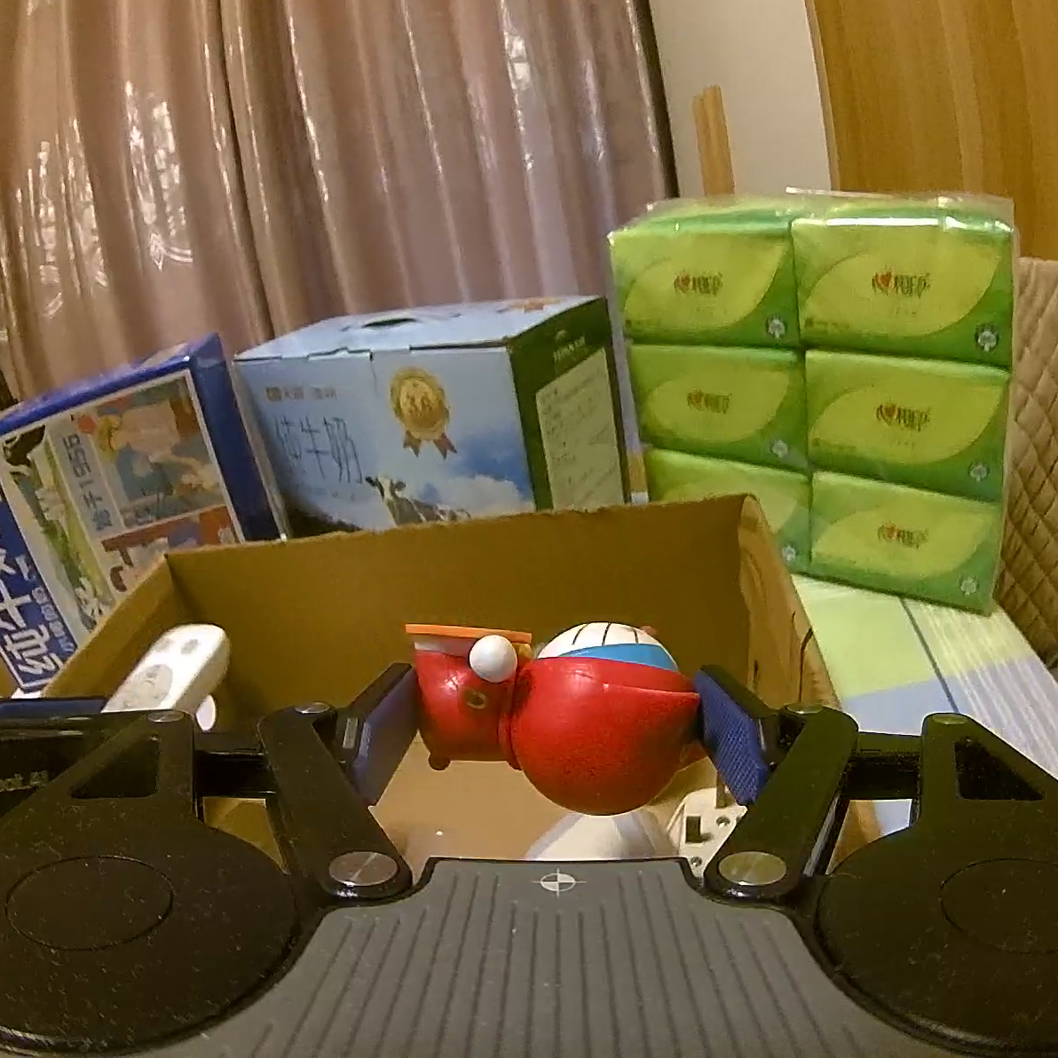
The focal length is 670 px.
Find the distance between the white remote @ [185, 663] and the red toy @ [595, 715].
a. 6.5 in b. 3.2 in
a
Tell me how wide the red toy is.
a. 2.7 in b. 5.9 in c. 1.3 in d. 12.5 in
c
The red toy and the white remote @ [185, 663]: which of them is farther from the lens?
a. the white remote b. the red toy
a
